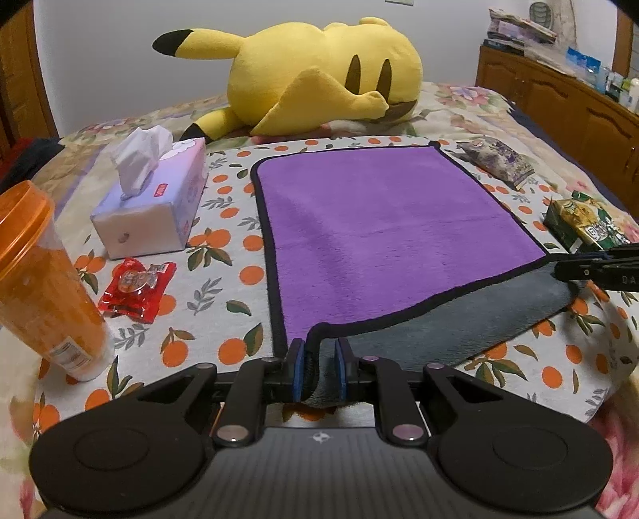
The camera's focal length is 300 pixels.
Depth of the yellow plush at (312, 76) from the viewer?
36.6 centimetres

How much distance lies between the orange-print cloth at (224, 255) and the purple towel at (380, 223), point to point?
15.1 centimetres

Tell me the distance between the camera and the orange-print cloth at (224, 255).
25.6 centimetres

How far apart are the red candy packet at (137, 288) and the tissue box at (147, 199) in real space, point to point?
7.9 centimetres

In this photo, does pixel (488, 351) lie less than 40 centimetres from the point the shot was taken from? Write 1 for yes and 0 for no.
1

